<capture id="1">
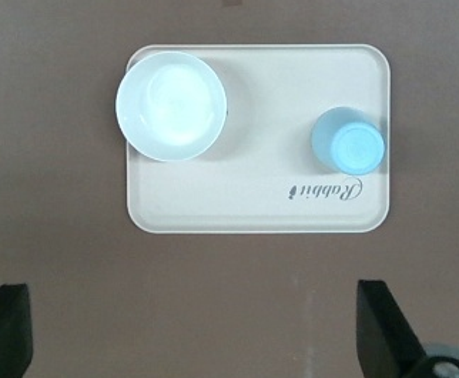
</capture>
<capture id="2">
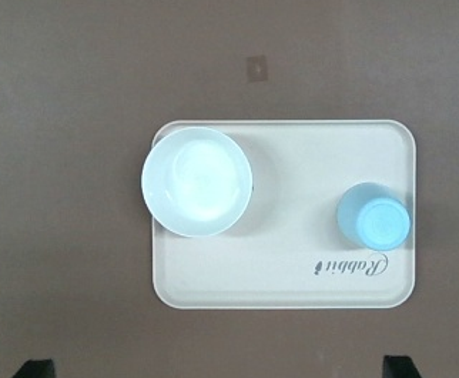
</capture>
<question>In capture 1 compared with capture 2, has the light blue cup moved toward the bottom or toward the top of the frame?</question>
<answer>Toward the top.</answer>
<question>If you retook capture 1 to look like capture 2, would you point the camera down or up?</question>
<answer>Up.</answer>
